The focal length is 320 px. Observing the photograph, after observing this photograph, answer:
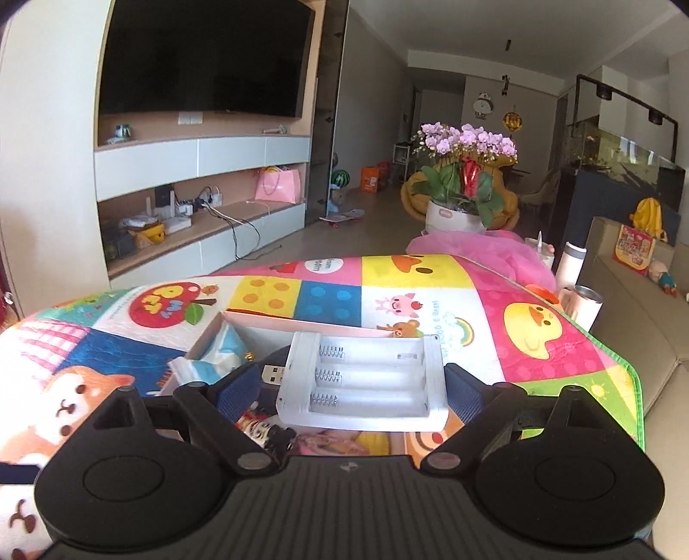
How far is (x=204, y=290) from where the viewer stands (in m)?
0.47

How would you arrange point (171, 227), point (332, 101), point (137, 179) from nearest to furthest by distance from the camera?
point (137, 179), point (171, 227), point (332, 101)

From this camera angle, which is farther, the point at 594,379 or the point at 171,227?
the point at 171,227

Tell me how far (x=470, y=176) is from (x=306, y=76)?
170.4 centimetres

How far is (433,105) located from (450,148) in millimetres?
5274

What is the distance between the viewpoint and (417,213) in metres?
1.89

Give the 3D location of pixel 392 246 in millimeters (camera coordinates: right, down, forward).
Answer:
(315, -322, 2339)

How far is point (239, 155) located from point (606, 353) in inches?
71.98

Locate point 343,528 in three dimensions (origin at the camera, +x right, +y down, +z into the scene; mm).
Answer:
(-1, 37, 40)

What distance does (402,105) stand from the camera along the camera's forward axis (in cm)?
500.5

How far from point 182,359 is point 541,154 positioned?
19.104 ft

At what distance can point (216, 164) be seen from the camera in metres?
1.49

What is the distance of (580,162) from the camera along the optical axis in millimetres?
1600

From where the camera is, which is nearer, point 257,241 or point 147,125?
point 147,125

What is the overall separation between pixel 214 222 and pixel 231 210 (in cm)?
26.6

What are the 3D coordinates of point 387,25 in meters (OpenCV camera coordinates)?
(0.520, -3.607, 3.250)

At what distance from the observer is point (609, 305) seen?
1.20 metres

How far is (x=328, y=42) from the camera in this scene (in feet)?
6.80

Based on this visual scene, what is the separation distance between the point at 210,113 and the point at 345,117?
219.5cm

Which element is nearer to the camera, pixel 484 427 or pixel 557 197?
pixel 484 427

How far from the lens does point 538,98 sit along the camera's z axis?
4007 millimetres

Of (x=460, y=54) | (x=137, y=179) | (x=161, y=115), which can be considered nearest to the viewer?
(x=137, y=179)

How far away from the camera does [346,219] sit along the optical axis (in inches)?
108.02
